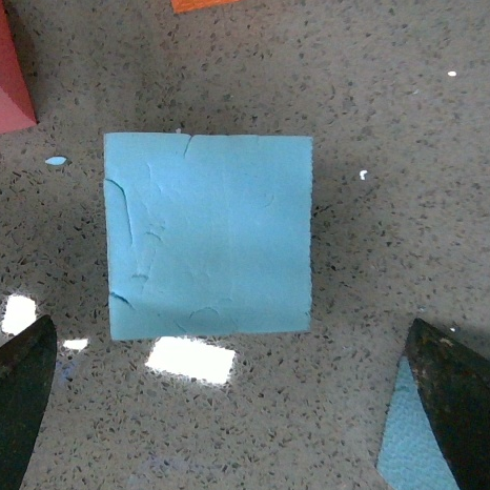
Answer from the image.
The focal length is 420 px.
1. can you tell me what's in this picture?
a light blue square block with cracks sits on a speckled grey floor between two dark gripper fingers, with bits of red, orange and blue objects at the edges.
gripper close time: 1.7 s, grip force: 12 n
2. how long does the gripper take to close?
1.7 s
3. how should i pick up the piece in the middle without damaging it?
grip it gently by two opposite sides and don't squeeze hard, since its surface is already cracked.
4. Please estimate how far the cracked block at <209, 248> lies ahead of the gripper tips along its pointing axis. Use cm. A rough figure will do. Just the number.
3
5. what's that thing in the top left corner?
it's part of a red block-like object, mostly cut off by the edge of the photo.
